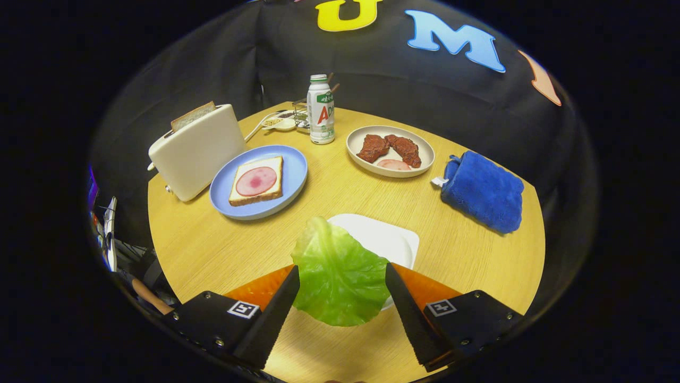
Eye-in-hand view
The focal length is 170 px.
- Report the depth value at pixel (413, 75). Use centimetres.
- 40.8 cm
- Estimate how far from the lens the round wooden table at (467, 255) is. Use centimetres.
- 21.1 cm
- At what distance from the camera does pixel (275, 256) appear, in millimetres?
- 223 mm
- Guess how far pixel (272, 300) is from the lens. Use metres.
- 0.079 m
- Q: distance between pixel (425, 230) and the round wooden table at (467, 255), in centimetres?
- 9.0 cm
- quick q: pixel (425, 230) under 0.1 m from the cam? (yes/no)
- no
